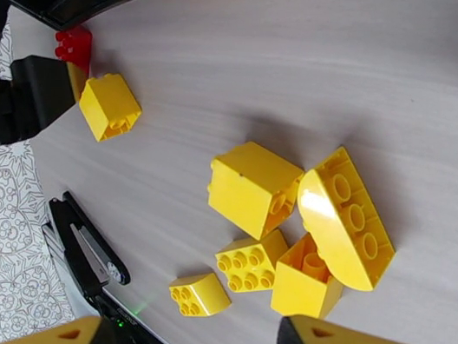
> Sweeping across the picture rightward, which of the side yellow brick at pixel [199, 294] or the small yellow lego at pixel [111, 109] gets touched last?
The side yellow brick
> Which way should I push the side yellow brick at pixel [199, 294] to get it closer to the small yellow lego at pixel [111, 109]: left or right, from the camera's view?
Left
